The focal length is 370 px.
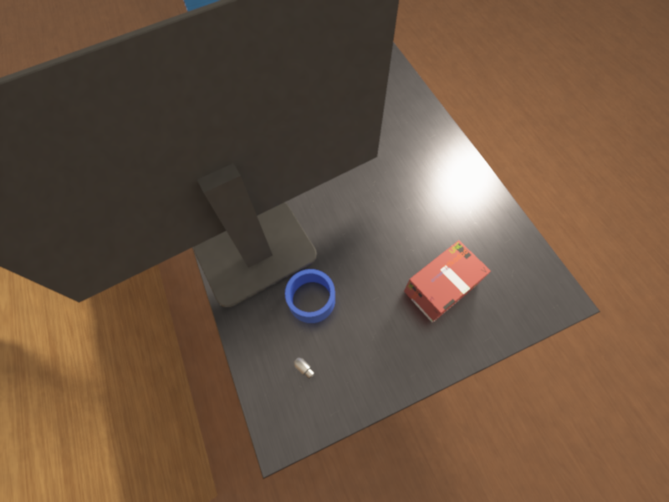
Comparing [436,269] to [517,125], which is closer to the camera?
[436,269]

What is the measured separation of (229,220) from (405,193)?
0.414 m

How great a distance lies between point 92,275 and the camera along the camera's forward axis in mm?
560

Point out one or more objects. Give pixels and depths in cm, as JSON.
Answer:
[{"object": "plug", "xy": [303, 367], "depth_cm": 65.3}, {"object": "box", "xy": [446, 280], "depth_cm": 66.8}, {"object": "monitor", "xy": [183, 130], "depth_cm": 43.7}]

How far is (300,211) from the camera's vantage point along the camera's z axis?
0.812m

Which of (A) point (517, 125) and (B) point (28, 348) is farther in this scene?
(A) point (517, 125)

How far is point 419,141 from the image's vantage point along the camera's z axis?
0.889 m

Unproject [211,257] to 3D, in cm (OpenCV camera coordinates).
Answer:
(-25.1, 1.3, 75.7)

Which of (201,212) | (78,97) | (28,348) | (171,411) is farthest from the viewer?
(171,411)

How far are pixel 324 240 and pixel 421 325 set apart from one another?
0.260m

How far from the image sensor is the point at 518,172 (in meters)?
1.631

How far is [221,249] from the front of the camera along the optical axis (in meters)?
0.764

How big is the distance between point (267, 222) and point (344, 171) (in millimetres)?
210

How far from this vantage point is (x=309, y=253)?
29.85 inches

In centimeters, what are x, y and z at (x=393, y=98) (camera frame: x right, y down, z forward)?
(15.2, -39.3, 95.0)

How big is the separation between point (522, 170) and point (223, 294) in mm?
1460

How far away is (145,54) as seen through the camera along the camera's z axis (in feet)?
1.143

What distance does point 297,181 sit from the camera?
2.096ft
